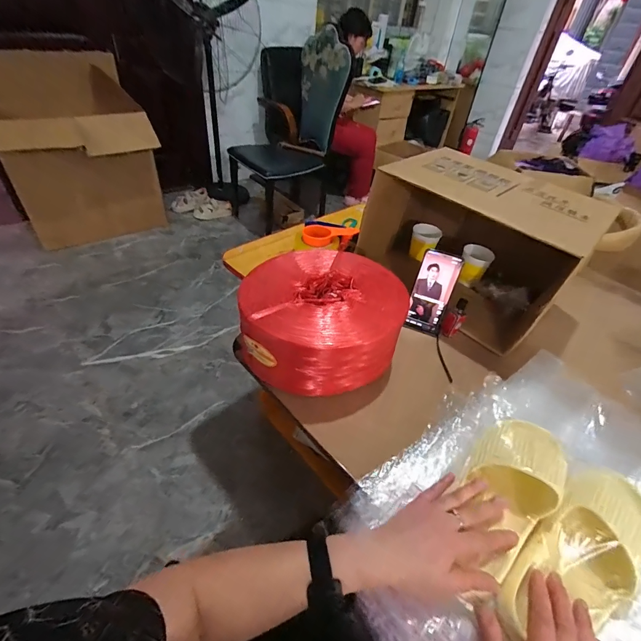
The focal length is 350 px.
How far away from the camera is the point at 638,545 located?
0.39m

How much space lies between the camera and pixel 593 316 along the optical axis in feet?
2.74

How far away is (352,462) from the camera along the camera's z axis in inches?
21.39

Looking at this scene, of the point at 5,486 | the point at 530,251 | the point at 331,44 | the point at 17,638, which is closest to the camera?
the point at 17,638

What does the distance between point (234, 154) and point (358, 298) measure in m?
2.02

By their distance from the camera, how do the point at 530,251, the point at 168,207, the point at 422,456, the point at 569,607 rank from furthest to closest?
the point at 168,207
the point at 530,251
the point at 422,456
the point at 569,607

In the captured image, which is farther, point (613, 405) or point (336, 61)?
point (336, 61)

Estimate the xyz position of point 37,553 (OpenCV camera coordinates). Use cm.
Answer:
(-77.3, 63.7, 95.5)

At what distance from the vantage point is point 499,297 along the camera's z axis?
74.7 cm

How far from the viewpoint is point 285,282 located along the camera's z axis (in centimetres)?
63.1

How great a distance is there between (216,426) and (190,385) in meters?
0.23

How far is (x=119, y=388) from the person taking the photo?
4.347 feet

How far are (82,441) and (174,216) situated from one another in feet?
5.08

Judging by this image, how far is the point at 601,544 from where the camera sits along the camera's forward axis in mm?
386

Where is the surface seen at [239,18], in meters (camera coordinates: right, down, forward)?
(-0.485, -1.808, 2.097)

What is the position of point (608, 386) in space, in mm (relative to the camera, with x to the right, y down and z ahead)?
(547, 125, 664)

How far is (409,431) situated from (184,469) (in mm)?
889

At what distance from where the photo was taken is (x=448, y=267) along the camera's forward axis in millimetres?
675

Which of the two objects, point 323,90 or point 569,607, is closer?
point 569,607

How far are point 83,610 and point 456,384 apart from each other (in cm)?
56.0

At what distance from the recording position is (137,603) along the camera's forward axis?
28.3 centimetres

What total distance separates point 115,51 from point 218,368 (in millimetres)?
1775

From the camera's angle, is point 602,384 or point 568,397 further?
point 602,384
